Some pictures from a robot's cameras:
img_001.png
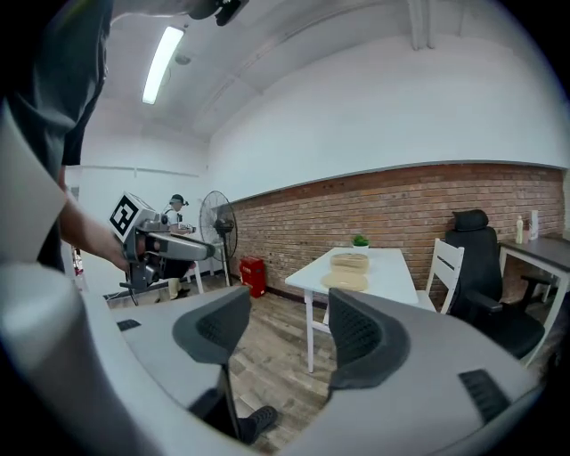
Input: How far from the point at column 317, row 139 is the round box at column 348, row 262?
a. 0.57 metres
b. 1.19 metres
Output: b. 1.19 metres
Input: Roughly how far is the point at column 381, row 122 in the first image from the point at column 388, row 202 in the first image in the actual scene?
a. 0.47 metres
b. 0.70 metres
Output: b. 0.70 metres
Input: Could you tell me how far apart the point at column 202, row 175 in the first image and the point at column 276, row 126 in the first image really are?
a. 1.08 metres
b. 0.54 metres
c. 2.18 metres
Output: c. 2.18 metres
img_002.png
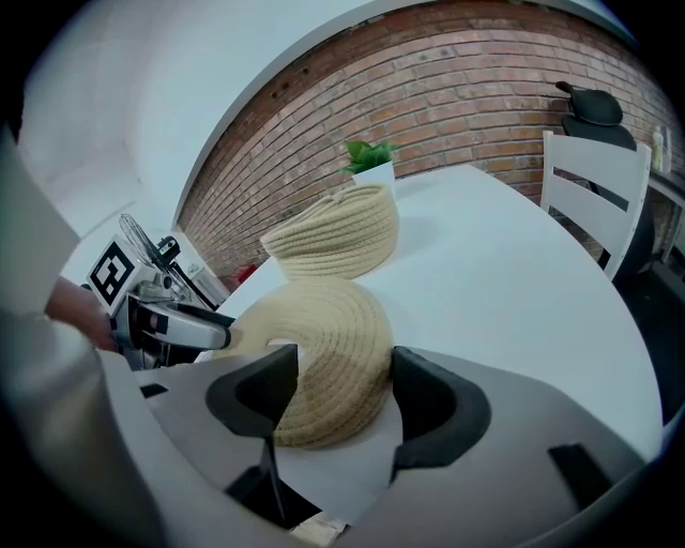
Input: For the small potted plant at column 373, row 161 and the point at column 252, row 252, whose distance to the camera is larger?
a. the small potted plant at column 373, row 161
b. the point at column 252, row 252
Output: b. the point at column 252, row 252
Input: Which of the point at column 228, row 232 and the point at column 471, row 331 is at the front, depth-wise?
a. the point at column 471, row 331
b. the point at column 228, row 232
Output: a. the point at column 471, row 331
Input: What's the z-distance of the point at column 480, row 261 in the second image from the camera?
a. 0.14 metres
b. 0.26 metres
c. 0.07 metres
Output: a. 0.14 metres
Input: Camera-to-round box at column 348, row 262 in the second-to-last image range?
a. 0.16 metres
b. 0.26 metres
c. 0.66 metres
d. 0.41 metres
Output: c. 0.66 metres
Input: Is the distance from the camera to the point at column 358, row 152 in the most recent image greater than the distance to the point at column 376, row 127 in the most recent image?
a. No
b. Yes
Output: a. No
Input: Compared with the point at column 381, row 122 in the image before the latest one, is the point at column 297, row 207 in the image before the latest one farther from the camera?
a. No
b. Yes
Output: b. Yes
